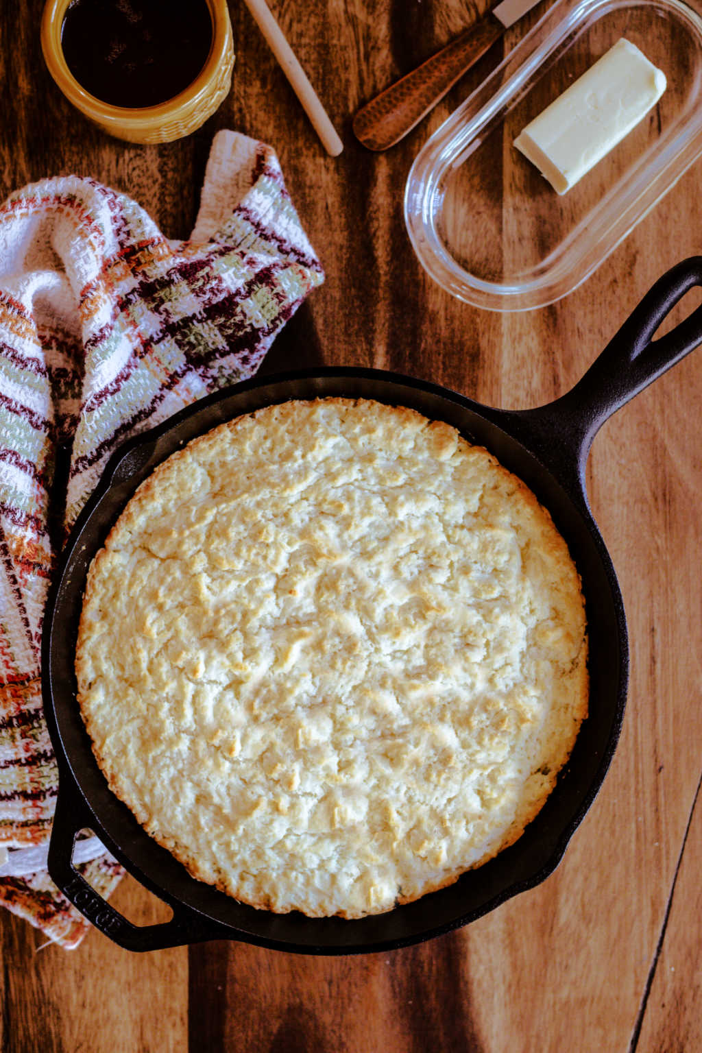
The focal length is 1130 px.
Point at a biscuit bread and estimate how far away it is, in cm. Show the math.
Position in the image: (332, 656)
Edge pixels: (286, 909), (379, 404)
Size in pixels = sqrt((379 - 286)**2 + (909 - 404)**2) = 513 px
Physical size ~ 26.0 cm
Distance from the camera = focal length * physical size / size in pixels = 1130 * 26.0 / 513 = 57.3 cm
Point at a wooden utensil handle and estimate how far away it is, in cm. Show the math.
Position in the image: (422, 88)
Edge pixels: (360, 141), (499, 21)
Size in pixels = sqrt((499 - 360)**2 + (141 - 21)**2) = 184 px
Physical size ~ 10.9 cm
Distance from the camera = focal length * physical size / size in pixels = 1130 * 10.9 / 184 = 66.9 cm
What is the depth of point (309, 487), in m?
0.584
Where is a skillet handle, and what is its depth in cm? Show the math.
Position in the image: (99, 905)
Edge pixels: (53, 834), (179, 946)
Size in pixels = sqrt((179 - 53)**2 + (946 - 834)**2) = 169 px
Physical size ~ 8.3 cm
Distance from the camera = focal length * physical size / size in pixels = 1130 * 8.3 / 169 = 55.5 cm
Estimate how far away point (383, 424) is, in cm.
59.9
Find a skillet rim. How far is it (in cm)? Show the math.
Position in the image: (261, 388)
Edge pixels: (269, 375), (408, 944)
Size in pixels = sqrt((408 - 269)**2 + (944 - 375)**2) = 586 px
Physical size ~ 29.5 cm
Distance from the camera = focal length * physical size / size in pixels = 1130 * 29.5 / 586 = 56.9 cm
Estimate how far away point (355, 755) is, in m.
0.565
